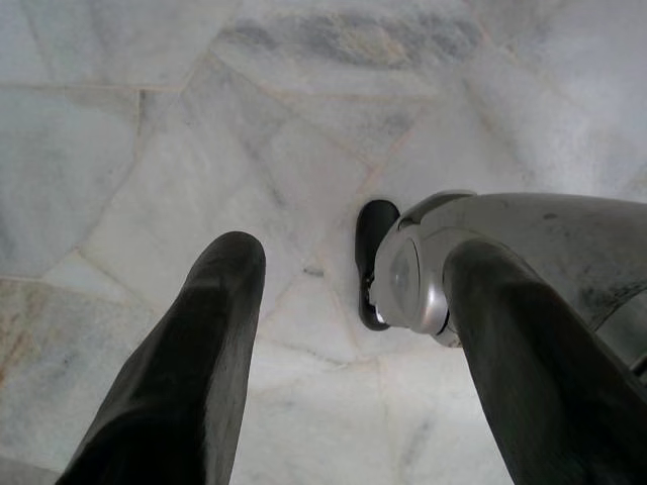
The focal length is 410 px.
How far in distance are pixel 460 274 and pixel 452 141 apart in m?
0.565

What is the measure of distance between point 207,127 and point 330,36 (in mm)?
233

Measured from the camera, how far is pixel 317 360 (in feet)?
2.145

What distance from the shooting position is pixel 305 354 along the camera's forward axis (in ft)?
2.146

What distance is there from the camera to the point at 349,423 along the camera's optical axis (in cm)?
66.1

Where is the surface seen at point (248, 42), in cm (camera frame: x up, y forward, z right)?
(30.5, 62.4, -12.1)

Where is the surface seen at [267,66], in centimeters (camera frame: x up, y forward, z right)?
(26.9, 62.5, -9.2)

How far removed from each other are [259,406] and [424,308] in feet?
1.628

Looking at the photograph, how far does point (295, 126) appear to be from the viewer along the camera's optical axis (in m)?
0.628

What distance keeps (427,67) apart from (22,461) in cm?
93.8

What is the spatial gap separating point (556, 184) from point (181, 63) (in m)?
0.605

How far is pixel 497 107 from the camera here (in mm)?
609

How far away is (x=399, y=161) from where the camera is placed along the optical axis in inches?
24.43

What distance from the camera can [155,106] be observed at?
0.642 metres

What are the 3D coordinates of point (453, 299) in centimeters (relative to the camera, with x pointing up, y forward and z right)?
(-1.4, 10.1, 3.1)

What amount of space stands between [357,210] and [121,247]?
38.6 centimetres

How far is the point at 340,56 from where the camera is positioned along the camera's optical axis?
0.616m

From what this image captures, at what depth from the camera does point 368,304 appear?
61.7 cm
